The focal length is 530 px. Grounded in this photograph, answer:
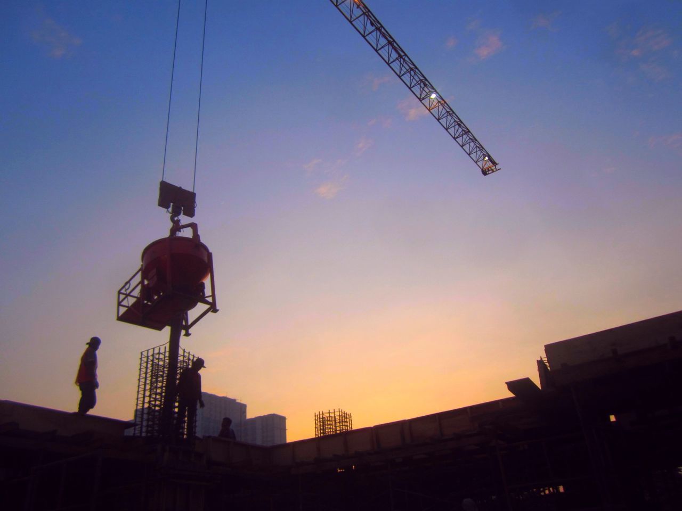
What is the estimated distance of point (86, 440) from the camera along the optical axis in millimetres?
12141

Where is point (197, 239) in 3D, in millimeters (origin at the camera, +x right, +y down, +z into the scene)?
(-4604, -506, 17156)

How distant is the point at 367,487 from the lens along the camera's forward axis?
715 inches

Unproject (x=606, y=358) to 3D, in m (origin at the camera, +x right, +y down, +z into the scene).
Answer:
(5.76, 2.24, 11.56)

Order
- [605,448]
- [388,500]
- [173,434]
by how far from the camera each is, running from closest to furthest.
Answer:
1. [605,448]
2. [173,434]
3. [388,500]

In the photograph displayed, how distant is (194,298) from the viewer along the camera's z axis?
16.3 metres

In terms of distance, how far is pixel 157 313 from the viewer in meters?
16.9

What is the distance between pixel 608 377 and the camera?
1184 cm

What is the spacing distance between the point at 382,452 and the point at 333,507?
4.23m

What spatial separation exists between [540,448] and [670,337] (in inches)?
249

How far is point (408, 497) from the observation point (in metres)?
18.0

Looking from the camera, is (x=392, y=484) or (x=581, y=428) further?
(x=392, y=484)

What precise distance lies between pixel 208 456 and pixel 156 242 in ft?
22.5

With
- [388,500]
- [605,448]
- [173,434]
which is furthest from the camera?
[388,500]

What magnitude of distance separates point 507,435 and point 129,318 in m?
12.4

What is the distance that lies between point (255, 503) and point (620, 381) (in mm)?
12384

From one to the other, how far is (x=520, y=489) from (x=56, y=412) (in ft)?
42.5

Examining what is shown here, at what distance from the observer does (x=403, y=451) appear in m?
14.6

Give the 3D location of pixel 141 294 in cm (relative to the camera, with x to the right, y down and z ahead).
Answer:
(-628, 123, 1681)

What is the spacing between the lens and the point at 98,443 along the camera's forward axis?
40.8 ft

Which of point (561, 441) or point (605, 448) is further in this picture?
point (561, 441)

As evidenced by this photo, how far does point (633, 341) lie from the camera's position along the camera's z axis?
55.1 feet

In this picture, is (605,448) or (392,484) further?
(392,484)
